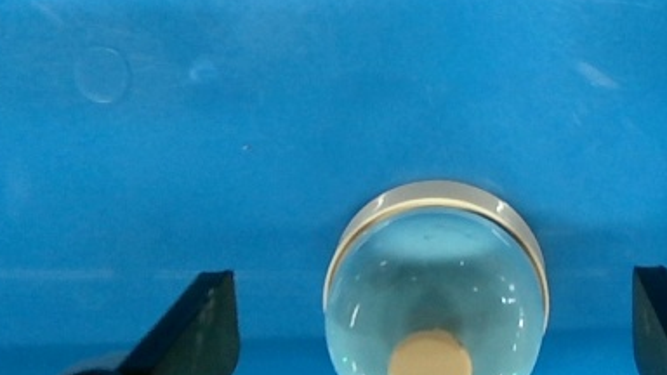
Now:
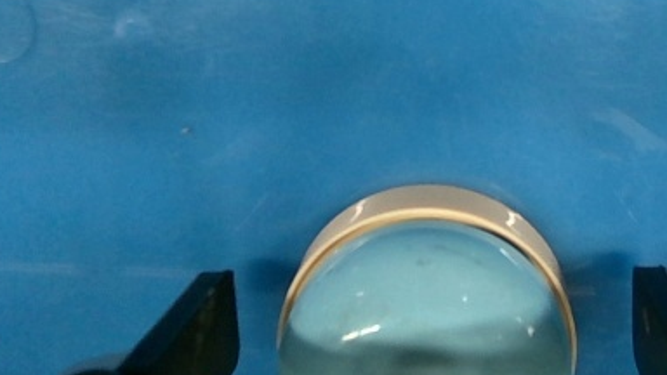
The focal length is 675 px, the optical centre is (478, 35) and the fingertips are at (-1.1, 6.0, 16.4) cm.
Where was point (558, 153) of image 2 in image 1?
[532, 150]
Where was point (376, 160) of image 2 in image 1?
[392, 162]
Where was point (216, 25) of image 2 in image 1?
[265, 64]
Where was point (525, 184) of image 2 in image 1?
[508, 175]
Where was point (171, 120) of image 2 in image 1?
[233, 140]
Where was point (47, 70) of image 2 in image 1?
[138, 106]
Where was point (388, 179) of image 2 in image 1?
[402, 177]
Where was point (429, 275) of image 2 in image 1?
[434, 246]
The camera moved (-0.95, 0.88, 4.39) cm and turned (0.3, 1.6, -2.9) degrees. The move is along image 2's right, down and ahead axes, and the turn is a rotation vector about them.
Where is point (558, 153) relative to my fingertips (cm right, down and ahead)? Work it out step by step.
Match in image 1: (532, 150)
Lens distortion: small
With the camera's turn undone = (532, 150) rotated by (-0.3, -1.6, 2.9) degrees = (507, 156)
Parallax in x = 507 - 558 = -51 px
Pixels from centre = 507 - 478 = 29 px
Depth = (focal length * move right - pixels from centre * move ahead) / parallax = (675 * (-0.95) - 29 * 4.39) / (-51) = (-641.25 - 127.31) / (-51) = -768.56 / (-51) = 15.1 cm
Right of the camera = (x - centre x) * depth / focal length = (558 - 478) * 15.1 / 675 = 1.8 cm
Down from the camera = (y - centre y) * depth / focal length = (153 - 35) * 15.1 / 675 = 2.6 cm
Offset = (right, down, depth) - fingertips = (1.8, 2.6, 15.1) - (-1.1, 6.0, 16.4) = (2.9, -3.4, -1.3) cm
Would the fingertips close on that exact spot? no
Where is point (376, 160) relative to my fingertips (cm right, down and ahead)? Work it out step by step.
Match in image 1: (392, 162)
Lens distortion: small, but the point shifts too little to triangulate reliably
Depth: about 15.0 cm
Right of the camera = (x - centre x) * depth / focal length = (376 - 478) * 15.0 / 675 = -2.3 cm
Down from the camera = (y - centre y) * depth / focal length = (160 - 35) * 15.0 / 675 = 2.8 cm
Offset = (right, down, depth) - fingertips = (-2.3, 2.8, 15.0) - (-1.1, 6.0, 16.4) = (-1.2, -3.2, -1.4) cm
Would the fingertips close on that exact spot? no
